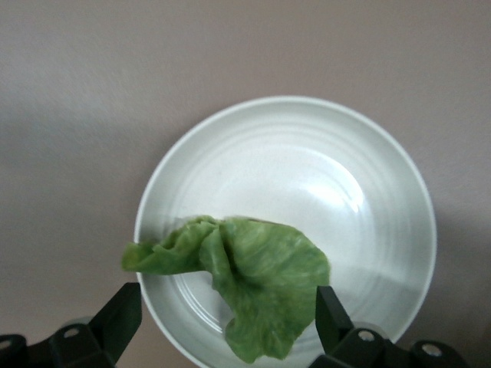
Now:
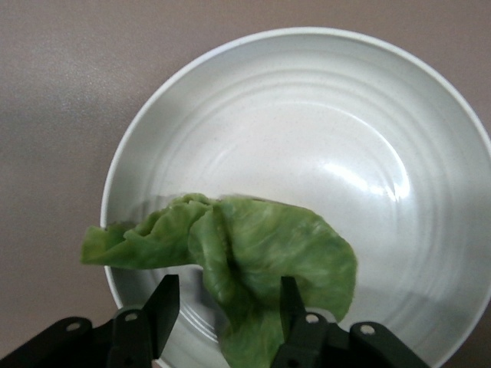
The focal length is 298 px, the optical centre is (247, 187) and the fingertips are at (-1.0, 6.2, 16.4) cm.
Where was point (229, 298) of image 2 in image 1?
[232, 296]
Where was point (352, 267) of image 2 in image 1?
[326, 270]
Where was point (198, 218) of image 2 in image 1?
[207, 234]
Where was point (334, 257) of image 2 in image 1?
[312, 263]
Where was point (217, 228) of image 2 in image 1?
[222, 242]
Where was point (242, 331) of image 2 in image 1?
[242, 322]
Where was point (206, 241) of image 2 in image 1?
[215, 253]
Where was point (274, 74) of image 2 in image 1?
[264, 126]
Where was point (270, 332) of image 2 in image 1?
[264, 322]
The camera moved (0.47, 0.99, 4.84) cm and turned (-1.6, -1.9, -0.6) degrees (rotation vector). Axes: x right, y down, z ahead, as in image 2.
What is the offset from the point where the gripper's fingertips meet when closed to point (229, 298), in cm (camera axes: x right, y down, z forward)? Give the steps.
In image 1: (232, 296)
Lens distortion: small
Corrected for the turn = (232, 296) rotated by (1.6, 1.9, 0.6) degrees = (241, 286)
Disparity in x = 241 − 229 = 12 px
Pixels from centre = 241 − 247 = -6 px
Depth = (focal length × move right − pixels from centre × move ahead) / disparity = (298 × 0.47 − (-6) × 4.84) / 12 = (140.06 − (-29.04)) / 12 = 169.1 / 12 = 14.1 cm
Right of the camera = (x − centre x) × depth / focal length = (229 − 247) × 14.1 / 298 = -0.9 cm
Down from the camera = (y − centre y) × depth / focal length = (298 − 187) × 14.1 / 298 = 5.3 cm
Offset = (right, down, depth) − fingertips = (-0.9, 5.3, 14.1) − (-1.0, 6.2, 16.4) = (0.1, -0.9, -2.3) cm
Between the fingers? maybe
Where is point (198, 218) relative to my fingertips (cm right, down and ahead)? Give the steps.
In image 1: (207, 234)
Lens distortion: small
Corrected for the turn = (207, 234) rotated by (1.6, 1.9, 0.6) degrees = (217, 225)
Disparity in x = 217 − 198 = 19 px
Pixels from centre = 217 − 247 = -30 px
Depth = (focal length × move right − pixels from centre × move ahead) / disparity = (298 × 0.47 − (-30) × 4.84) / 19 = (140.06 − (-145.2)) / 19 = 285.26 / 19 = 15.0 cm
Right of the camera = (x − centre x) × depth / focal length = (198 − 247) × 15.0 / 298 = -2.5 cm
Down from the camera = (y − centre y) × depth / focal length = (218 − 187) × 15.0 / 298 = 1.6 cm
Offset = (right, down, depth) − fingertips = (-2.5, 1.6, 15.0) − (-1.0, 6.2, 16.4) = (-1.5, -4.6, -1.4) cm
Between the fingers? no
